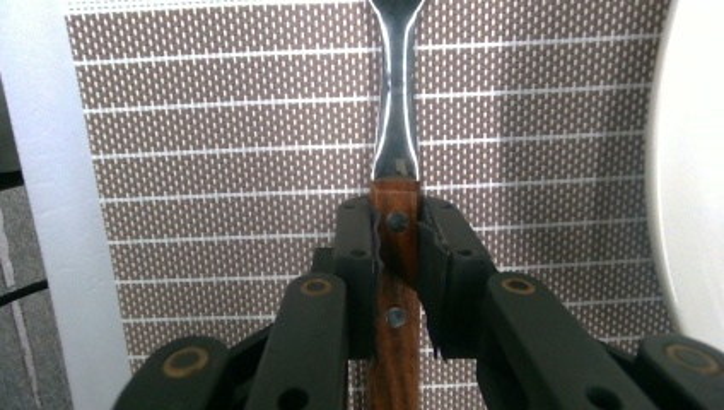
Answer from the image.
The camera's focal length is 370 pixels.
Question: Give me the direct distance from point x=52, y=277 to the fork near x=393, y=128.
A) 4 inches
B) 2 inches
C) 3 inches
Answer: A)

Question: How far is point x=443, y=258 away from point x=128, y=175?
A) 4 inches
B) 10 inches
C) 6 inches
D) 17 inches
Answer: A)

Question: Point x=653, y=21 and point x=62, y=23: distance?
A) 12 inches
B) 6 inches
Answer: B)

Question: Tell me the distance from the viewpoint to the fork near x=393, y=128.
A) 7 inches
B) 4 inches
C) 5 inches
Answer: B)

